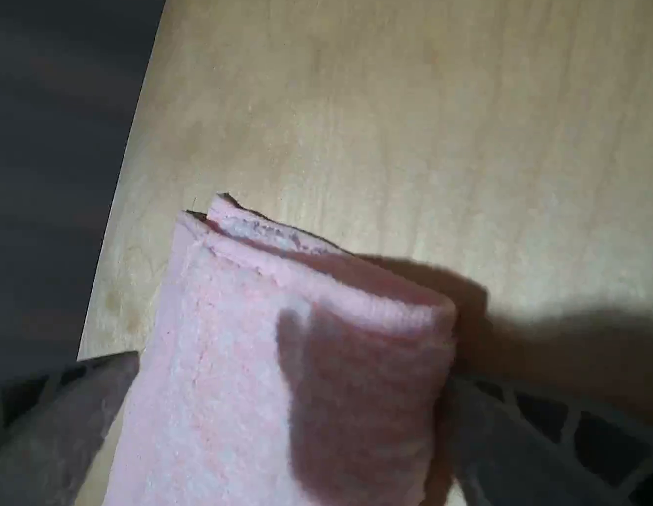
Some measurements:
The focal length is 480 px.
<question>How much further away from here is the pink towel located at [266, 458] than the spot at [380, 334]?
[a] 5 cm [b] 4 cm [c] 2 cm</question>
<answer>b</answer>
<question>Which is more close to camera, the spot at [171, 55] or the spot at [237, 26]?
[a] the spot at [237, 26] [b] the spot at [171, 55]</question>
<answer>a</answer>
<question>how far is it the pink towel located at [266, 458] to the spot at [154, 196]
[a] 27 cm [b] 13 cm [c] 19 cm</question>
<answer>c</answer>
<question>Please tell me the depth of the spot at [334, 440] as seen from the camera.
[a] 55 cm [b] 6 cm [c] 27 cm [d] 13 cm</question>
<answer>d</answer>
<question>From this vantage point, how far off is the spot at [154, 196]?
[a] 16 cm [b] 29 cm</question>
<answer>b</answer>
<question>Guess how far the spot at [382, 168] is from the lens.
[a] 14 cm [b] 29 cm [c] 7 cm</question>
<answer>a</answer>
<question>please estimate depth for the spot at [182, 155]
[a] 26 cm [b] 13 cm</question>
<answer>a</answer>
